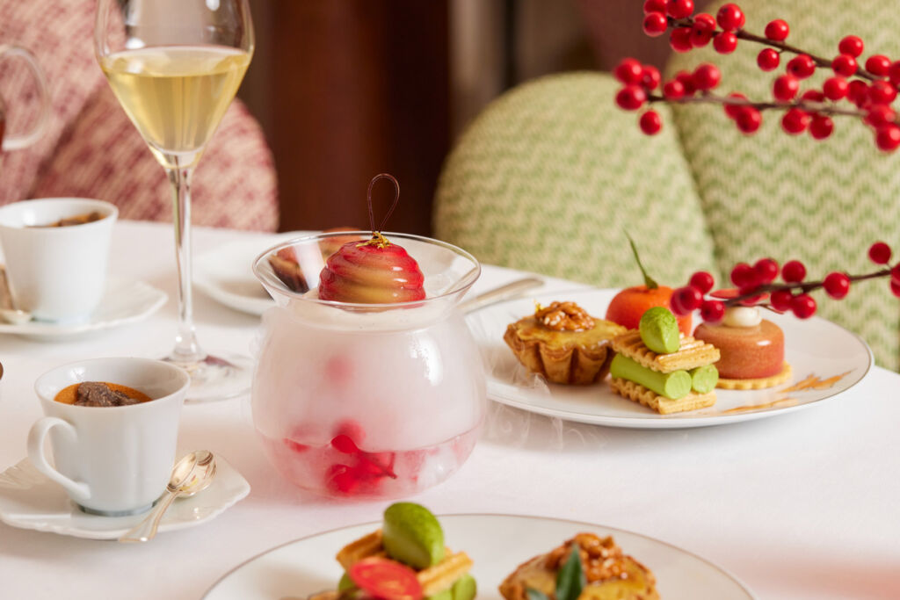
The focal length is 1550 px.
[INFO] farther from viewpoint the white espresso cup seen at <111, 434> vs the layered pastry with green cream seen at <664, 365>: The layered pastry with green cream
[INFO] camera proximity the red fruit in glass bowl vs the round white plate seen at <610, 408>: The red fruit in glass bowl
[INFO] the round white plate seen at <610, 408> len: 8.0 inches
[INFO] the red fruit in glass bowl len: 1.8 inches
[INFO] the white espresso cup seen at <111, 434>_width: 2.8 inches
